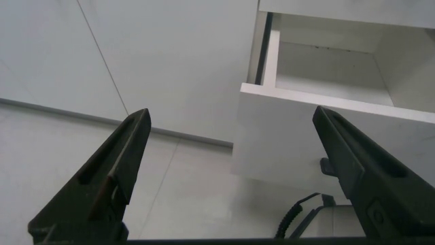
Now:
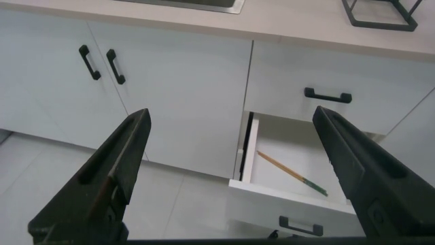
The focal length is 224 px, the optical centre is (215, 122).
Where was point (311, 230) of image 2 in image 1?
hidden
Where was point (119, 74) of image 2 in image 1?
out of view
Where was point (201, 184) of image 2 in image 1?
[199, 156]
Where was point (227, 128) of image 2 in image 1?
[233, 52]
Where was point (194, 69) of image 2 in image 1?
out of view
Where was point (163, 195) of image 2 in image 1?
[150, 169]
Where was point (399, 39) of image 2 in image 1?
out of view
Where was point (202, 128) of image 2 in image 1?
[198, 54]
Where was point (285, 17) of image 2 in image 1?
out of view
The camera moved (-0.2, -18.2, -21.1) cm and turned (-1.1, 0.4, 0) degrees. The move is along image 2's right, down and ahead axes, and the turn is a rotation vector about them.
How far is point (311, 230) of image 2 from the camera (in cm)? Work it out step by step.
Match in image 1: hidden, so can't triangulate
Depth by eye ≈ 54.4 cm
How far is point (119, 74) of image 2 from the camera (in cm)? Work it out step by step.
Match in image 1: out of view, so can't triangulate
Depth by eye ≈ 61.6 cm
